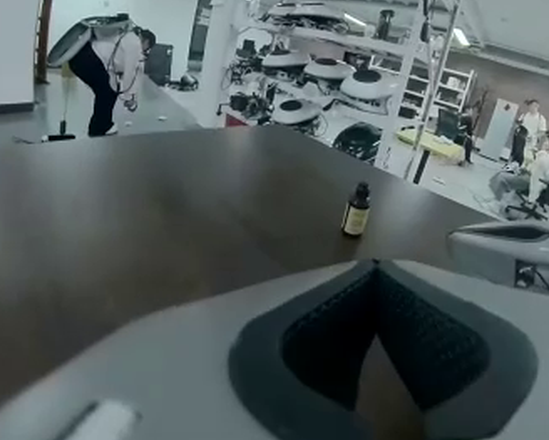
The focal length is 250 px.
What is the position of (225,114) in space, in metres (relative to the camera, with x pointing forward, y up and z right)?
(2.576, 1.043, -0.555)

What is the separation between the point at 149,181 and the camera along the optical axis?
1.333 ft

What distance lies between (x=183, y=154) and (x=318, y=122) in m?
1.690

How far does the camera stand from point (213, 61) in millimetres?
2299

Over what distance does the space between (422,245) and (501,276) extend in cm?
19.9

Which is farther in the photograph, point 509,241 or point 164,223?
point 164,223

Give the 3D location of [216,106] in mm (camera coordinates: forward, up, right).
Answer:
(2495, 1094, -635)

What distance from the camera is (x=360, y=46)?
1.121m

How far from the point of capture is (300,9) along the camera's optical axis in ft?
4.651

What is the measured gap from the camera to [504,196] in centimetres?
235.1

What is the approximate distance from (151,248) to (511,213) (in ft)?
11.546

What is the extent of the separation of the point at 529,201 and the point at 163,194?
359.0cm

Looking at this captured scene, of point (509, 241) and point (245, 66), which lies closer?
point (509, 241)

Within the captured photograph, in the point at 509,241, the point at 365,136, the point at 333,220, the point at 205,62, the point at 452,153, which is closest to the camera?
the point at 509,241

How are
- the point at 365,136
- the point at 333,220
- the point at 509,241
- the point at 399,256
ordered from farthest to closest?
1. the point at 365,136
2. the point at 333,220
3. the point at 399,256
4. the point at 509,241

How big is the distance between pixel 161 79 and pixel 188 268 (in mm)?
5950

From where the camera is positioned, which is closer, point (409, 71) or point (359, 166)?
point (359, 166)

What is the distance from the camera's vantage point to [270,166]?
0.512m

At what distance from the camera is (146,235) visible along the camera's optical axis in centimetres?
31.5

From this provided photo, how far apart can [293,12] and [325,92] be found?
0.701m

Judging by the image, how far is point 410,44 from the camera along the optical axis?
2.889ft

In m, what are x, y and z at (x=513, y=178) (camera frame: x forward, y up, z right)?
(2.140, 0.327, 2.804)

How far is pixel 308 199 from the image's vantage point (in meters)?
0.422
